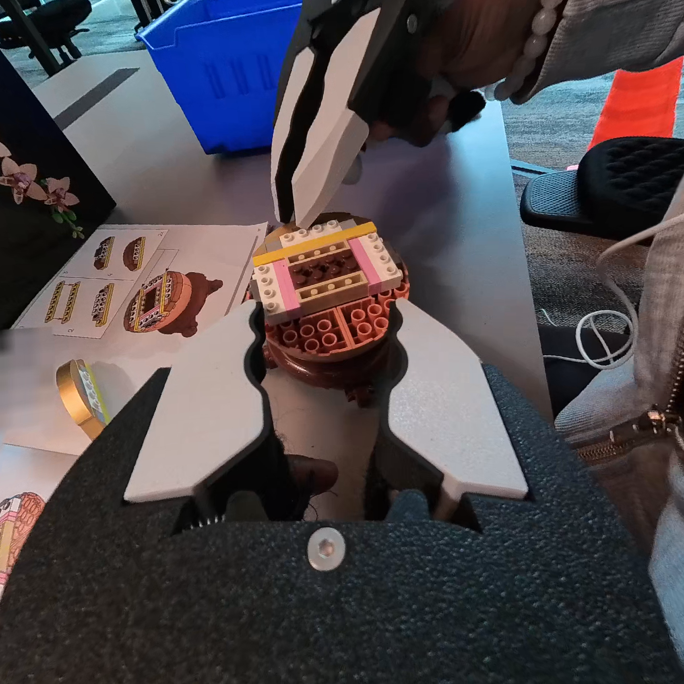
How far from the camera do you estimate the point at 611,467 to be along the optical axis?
160 mm

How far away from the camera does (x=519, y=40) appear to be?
16.9 centimetres

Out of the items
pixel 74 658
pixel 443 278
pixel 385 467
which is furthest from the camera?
pixel 443 278

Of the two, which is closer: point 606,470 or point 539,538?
point 539,538

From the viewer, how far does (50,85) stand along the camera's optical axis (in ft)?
1.73

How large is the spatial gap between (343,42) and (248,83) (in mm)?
180

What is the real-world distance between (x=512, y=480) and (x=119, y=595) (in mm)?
67

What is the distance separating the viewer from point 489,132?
12.42 inches

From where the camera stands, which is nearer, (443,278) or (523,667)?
(523,667)

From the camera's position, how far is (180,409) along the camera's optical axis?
0.08 m

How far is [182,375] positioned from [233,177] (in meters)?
0.30

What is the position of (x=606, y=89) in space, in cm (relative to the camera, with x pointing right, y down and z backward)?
(131.0, -126.2, -161.6)

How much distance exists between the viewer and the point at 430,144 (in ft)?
1.03

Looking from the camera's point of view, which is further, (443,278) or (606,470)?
(443,278)

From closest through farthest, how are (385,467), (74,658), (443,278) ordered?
1. (74,658)
2. (385,467)
3. (443,278)

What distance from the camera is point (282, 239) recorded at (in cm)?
16.4

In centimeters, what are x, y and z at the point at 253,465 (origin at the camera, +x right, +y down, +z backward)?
(-2.0, 2.6, -7.1)

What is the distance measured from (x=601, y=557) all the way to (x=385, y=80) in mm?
167

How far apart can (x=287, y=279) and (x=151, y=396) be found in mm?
86

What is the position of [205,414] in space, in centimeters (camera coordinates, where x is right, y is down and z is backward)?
(-3.3, 1.7, -7.7)

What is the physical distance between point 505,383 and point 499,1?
189 mm

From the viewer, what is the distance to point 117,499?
0.198 feet

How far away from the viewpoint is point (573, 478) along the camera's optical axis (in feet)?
0.22
